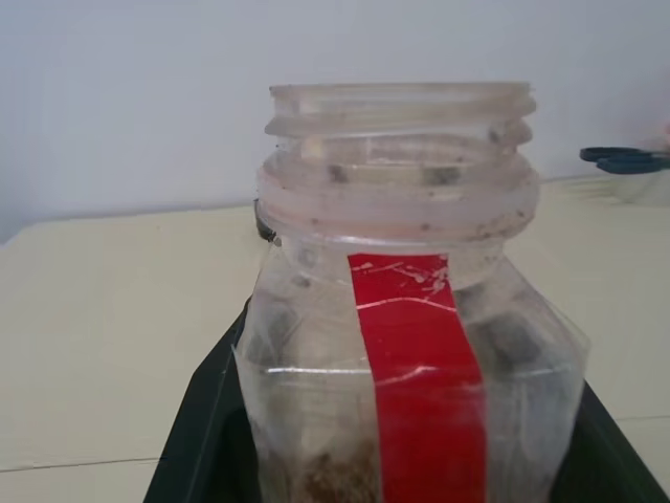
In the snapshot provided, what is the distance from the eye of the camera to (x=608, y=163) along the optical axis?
0.475 m

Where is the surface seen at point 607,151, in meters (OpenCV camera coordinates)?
(0.335, -0.125, 0.499)

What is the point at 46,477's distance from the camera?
0.246 metres

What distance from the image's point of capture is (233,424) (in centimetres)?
6.3

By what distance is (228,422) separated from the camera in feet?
0.204

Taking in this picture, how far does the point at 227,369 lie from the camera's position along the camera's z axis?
6.9 centimetres

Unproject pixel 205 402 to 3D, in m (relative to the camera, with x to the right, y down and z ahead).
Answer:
(-0.020, 0.024, 0.065)

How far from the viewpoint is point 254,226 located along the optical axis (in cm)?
39.9

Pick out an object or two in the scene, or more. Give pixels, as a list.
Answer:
- red label strip (415, 377)

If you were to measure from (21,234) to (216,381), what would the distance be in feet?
2.224

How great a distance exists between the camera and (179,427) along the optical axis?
0.208ft

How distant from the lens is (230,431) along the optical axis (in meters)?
0.062
